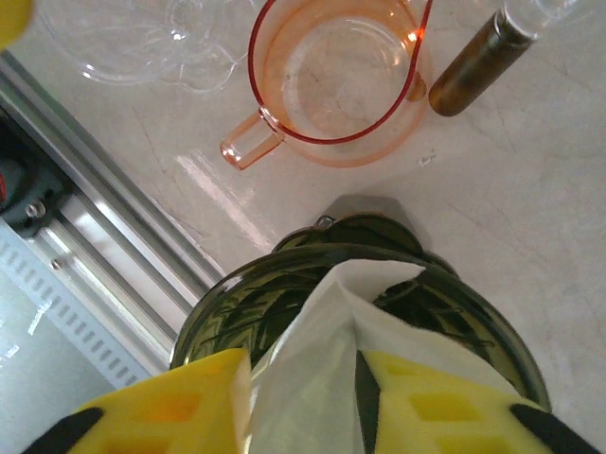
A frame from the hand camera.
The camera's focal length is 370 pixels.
the brown tube at column 497, row 44 breadth: 20mm
